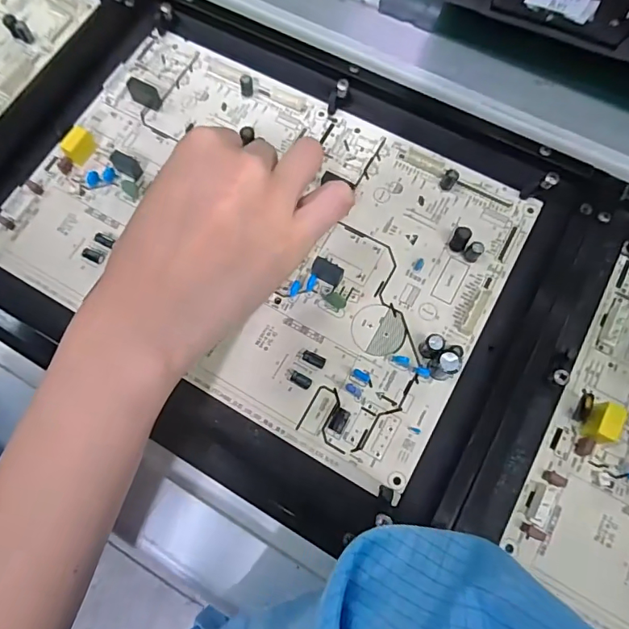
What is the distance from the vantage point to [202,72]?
12.56 inches

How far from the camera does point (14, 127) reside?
30.0cm

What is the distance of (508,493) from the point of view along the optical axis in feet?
0.813

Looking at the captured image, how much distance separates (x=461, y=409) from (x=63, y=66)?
34.4 centimetres

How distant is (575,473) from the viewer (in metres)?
0.250

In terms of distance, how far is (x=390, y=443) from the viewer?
253 mm

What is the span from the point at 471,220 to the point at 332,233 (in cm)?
8.4

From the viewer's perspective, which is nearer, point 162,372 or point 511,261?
point 162,372

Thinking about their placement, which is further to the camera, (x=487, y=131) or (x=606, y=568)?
(x=487, y=131)

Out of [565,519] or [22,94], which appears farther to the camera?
[22,94]

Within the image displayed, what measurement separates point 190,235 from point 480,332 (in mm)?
172

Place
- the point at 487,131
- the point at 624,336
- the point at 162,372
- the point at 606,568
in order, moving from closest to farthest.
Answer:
the point at 162,372
the point at 606,568
the point at 624,336
the point at 487,131

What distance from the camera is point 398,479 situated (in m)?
0.248

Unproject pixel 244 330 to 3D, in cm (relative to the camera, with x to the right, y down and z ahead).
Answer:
(-4.1, 0.9, 26.7)

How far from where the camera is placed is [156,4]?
12.70 inches

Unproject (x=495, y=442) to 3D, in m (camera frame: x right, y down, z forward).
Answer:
(0.091, 0.065, 0.245)

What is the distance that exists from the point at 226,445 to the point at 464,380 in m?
0.135

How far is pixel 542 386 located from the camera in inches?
10.23

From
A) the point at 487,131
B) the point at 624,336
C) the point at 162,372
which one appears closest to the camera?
the point at 162,372

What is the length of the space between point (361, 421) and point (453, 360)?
58mm

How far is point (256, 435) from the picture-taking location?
25.1 centimetres

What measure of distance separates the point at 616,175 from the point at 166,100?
288 mm

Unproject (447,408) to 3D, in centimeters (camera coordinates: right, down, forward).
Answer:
(7.1, 5.1, 25.9)
